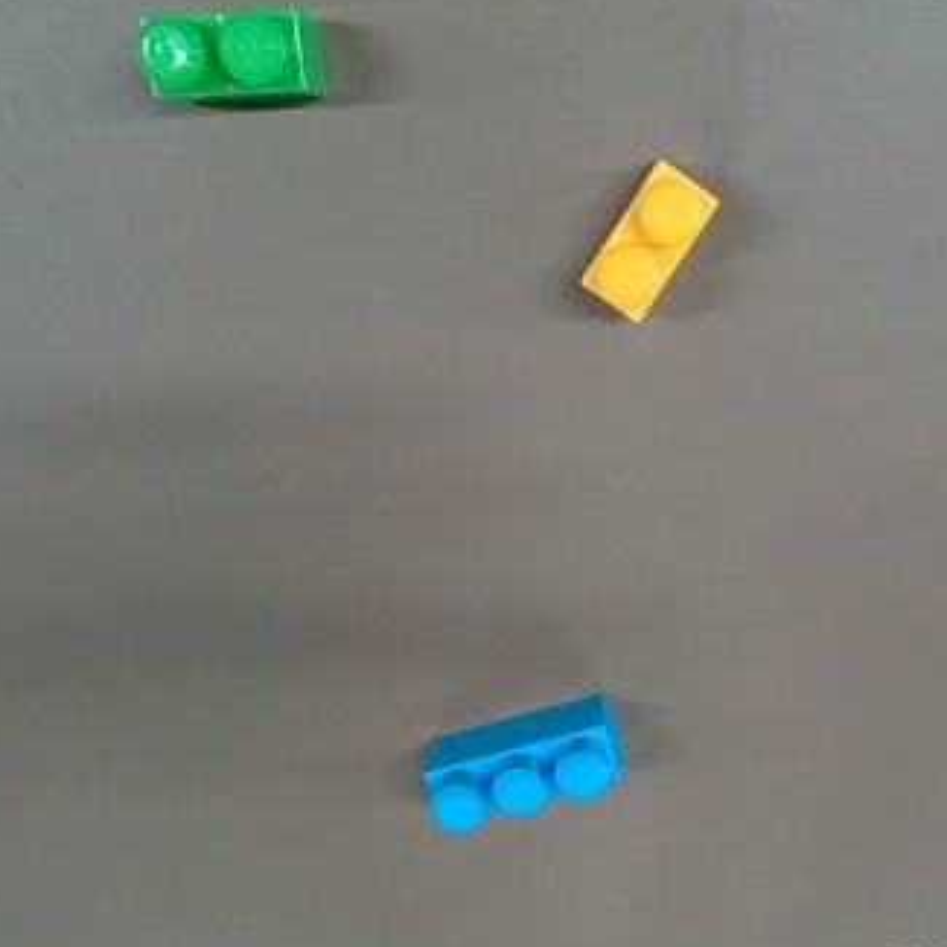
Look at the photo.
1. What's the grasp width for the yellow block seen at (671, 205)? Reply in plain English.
A grasp on the yellow block seen at (671, 205) requires a jaw opening of about 0.031 m.
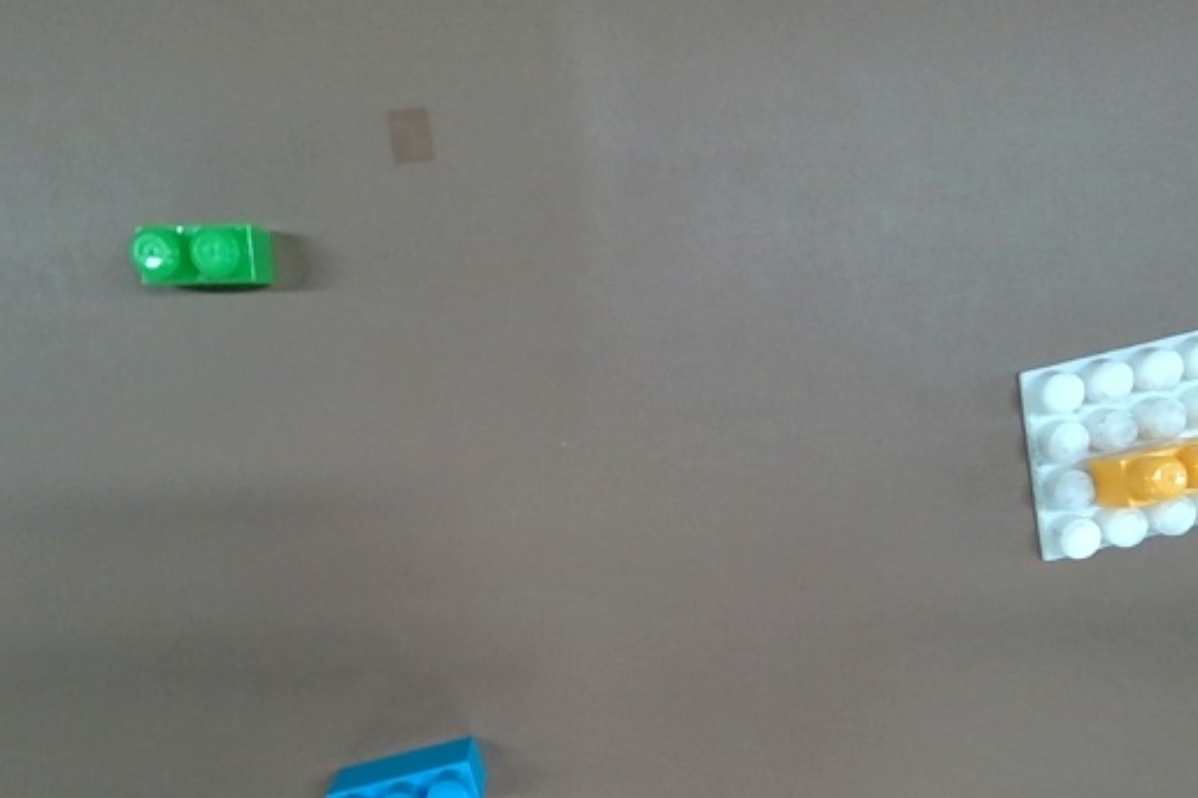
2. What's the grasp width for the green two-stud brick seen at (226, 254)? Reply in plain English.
A grasp on the green two-stud brick seen at (226, 254) requires a jaw opening of about 0.032 m.
